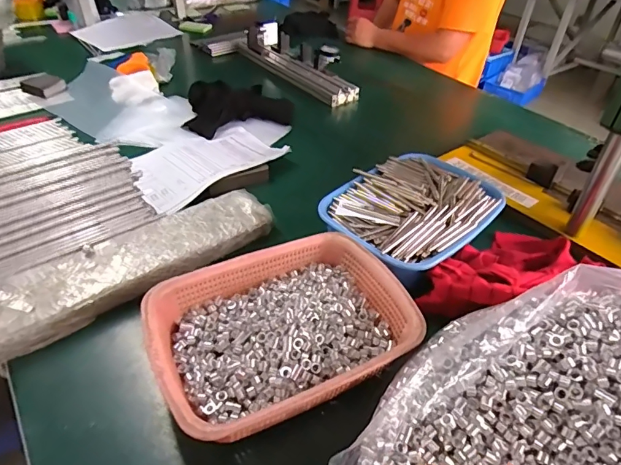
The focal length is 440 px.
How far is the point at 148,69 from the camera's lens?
42.68 inches

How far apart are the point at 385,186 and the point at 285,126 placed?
419mm

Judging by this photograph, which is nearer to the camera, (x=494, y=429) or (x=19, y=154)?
(x=494, y=429)

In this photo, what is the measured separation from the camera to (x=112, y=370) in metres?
0.50

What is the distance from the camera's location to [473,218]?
64.3 centimetres

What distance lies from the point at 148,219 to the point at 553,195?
70.0 cm

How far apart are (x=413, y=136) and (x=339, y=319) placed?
74.8 cm

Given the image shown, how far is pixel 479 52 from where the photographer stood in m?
1.42

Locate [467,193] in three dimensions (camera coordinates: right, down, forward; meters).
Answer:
(0.247, -0.061, 0.681)

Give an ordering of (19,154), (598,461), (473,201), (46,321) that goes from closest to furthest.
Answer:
(598,461)
(46,321)
(473,201)
(19,154)

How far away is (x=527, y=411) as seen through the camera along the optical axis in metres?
0.40

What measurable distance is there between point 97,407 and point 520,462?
428mm

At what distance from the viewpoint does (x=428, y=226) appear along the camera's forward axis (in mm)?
623

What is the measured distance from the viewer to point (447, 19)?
128.7cm

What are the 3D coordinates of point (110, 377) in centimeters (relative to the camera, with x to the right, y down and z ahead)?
(-22.6, 16.4, 49.5)

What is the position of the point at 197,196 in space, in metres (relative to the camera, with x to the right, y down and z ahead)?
(-0.194, -0.062, 0.756)

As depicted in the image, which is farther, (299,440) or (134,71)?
(134,71)

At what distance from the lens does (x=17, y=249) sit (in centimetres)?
59.1

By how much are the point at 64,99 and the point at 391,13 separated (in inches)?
44.32

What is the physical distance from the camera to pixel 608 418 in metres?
0.37

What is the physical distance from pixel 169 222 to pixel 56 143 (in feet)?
1.26

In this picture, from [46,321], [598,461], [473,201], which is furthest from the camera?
[473,201]

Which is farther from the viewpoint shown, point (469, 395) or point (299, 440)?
point (299, 440)
